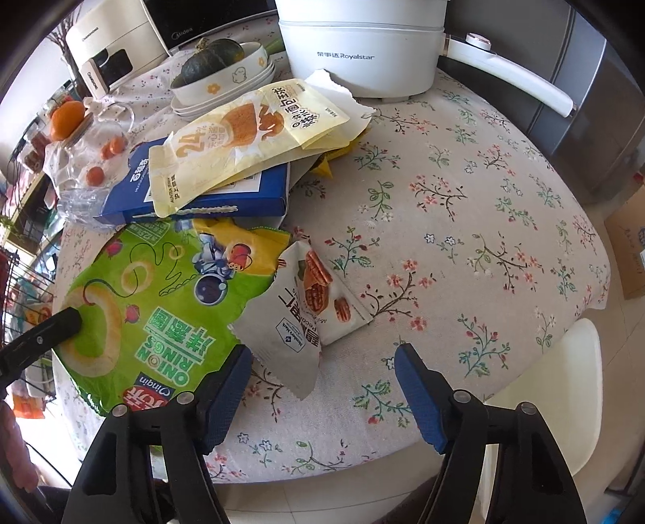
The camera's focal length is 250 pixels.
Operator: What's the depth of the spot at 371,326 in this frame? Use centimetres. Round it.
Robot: 17 centimetres
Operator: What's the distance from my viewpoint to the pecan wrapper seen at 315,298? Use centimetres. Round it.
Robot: 17 centimetres
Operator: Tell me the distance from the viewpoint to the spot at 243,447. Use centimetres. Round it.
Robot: 15 centimetres
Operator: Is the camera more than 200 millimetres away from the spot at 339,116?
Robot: No
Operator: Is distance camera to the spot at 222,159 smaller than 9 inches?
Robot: Yes
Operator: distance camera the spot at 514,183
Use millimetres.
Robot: 198 millimetres
